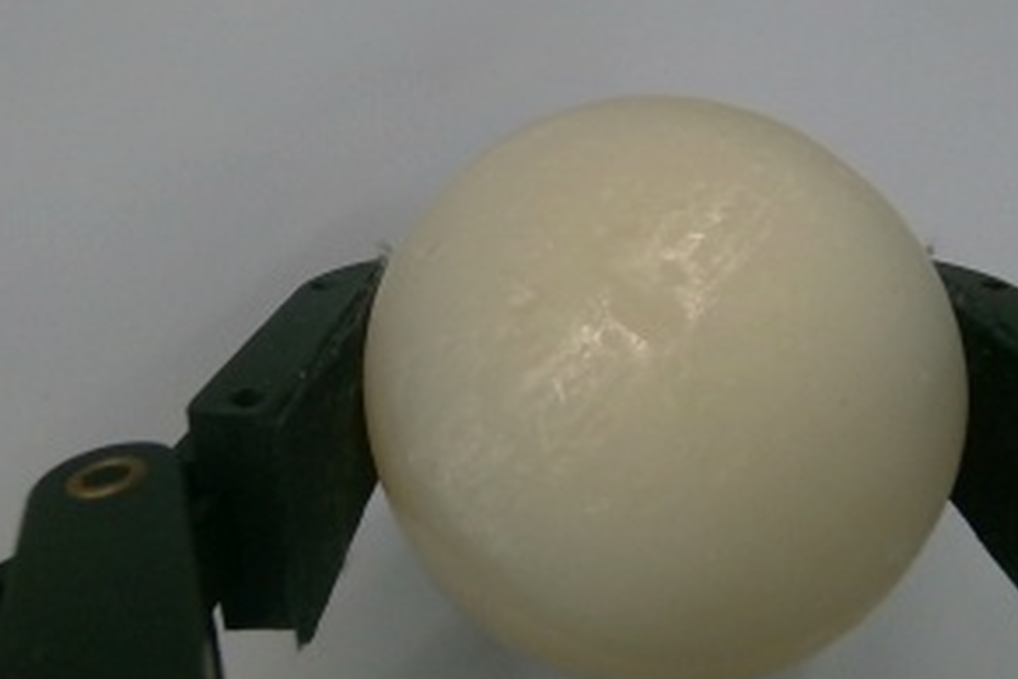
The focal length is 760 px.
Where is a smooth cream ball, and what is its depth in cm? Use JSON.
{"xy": [666, 397], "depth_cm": 6.3}
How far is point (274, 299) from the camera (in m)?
0.15
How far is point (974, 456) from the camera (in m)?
0.08
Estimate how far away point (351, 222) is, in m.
0.16
